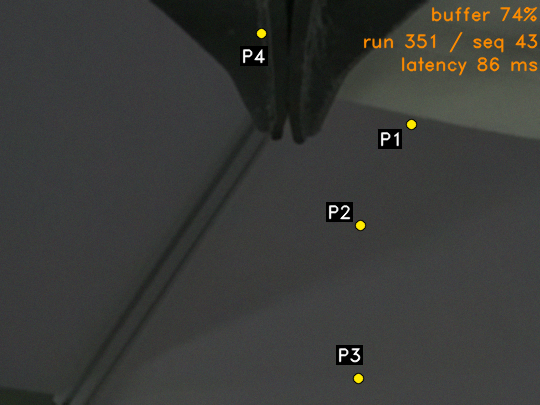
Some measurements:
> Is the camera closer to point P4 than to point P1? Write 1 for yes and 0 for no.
1
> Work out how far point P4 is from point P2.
about 68.9 cm
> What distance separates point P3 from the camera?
about 70.9 cm
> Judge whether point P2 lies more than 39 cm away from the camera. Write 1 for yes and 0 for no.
1
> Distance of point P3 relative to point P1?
about 28.1 cm
